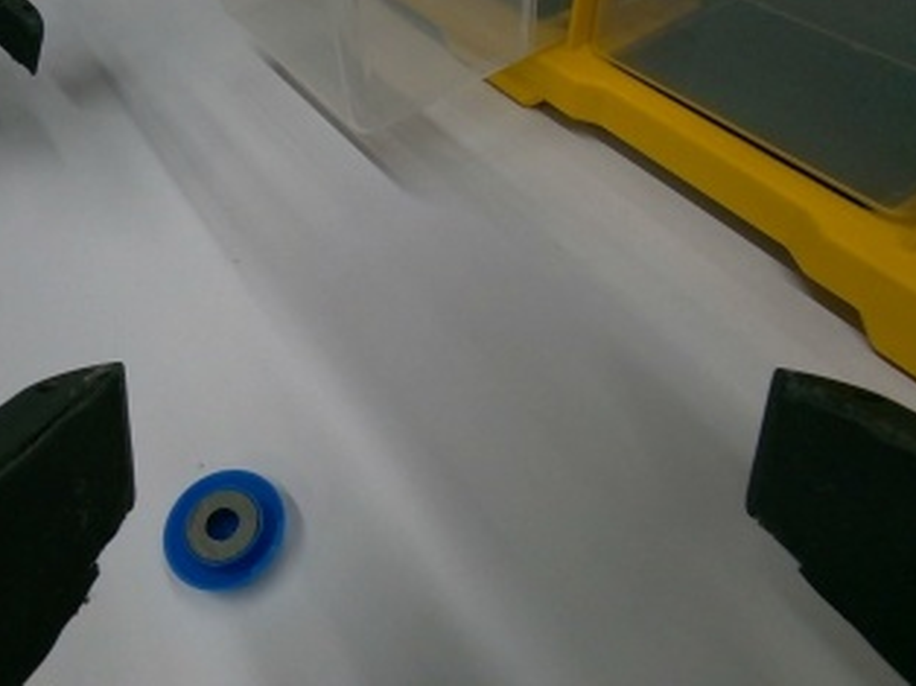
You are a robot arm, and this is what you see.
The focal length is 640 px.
How wide is the blue disc from the gripper's point of view? Measure in centimeters. Format: JSON
Answer: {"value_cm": 2.9}
